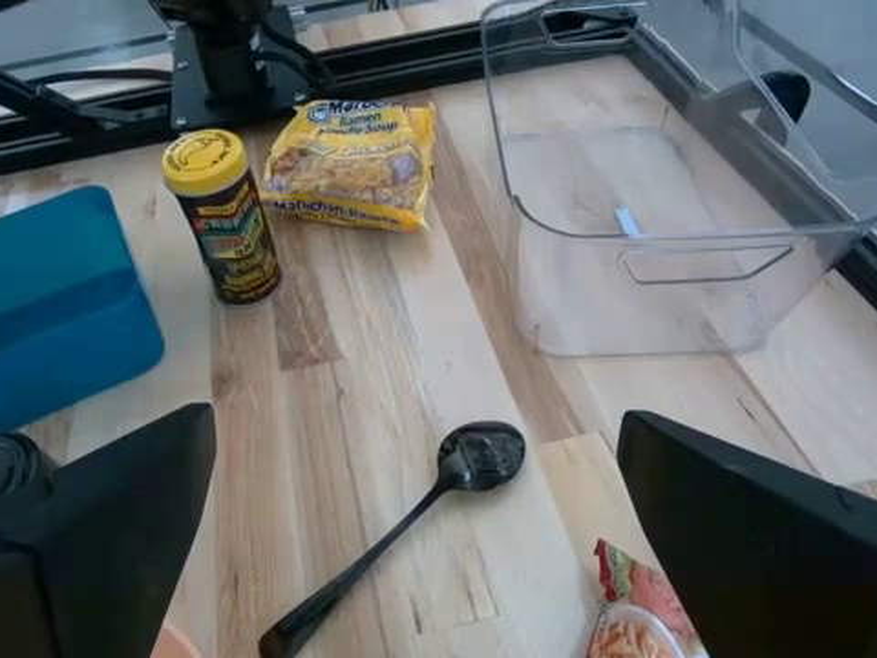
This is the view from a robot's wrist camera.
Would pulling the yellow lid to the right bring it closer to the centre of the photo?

yes

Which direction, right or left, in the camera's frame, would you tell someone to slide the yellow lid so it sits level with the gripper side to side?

right

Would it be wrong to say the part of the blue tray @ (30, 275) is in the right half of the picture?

yes

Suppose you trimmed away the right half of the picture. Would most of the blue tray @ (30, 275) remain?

yes

